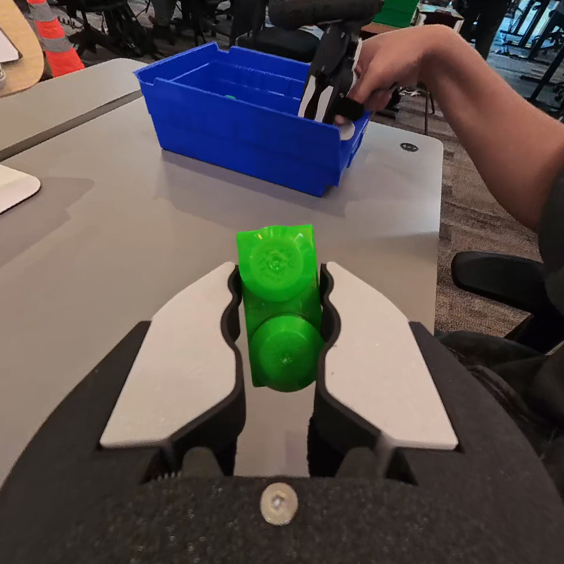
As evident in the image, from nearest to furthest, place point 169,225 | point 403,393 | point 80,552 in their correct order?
point 80,552, point 403,393, point 169,225

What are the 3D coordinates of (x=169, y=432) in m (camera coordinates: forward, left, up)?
(0.063, 0.023, -0.031)

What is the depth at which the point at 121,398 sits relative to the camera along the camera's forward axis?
70 mm

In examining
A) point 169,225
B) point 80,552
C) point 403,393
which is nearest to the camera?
point 80,552

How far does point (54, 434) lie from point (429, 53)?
1.561 feet

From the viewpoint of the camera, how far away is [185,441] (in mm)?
62

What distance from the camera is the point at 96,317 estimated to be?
0.278 metres

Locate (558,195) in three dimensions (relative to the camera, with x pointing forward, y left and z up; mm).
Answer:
(322, -286, 89)

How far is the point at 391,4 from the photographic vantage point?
1.339 m

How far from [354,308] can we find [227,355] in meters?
0.042

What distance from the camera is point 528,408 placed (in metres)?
0.316

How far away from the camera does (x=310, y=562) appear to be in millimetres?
42

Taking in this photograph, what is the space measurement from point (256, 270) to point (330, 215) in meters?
0.333

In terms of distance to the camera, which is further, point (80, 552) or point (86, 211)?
point (86, 211)

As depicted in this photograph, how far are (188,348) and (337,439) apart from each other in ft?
0.144

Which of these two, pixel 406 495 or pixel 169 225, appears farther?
pixel 169 225

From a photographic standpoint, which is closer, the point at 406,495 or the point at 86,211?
the point at 406,495

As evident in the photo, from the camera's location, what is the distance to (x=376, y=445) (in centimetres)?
6.2

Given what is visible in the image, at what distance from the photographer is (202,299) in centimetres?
10.2

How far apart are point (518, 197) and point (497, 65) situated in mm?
5260

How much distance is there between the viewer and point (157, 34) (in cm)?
338.5

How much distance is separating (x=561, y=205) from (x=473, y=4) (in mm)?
2303

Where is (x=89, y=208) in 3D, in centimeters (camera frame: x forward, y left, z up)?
(37.6, 23.2, 8.7)
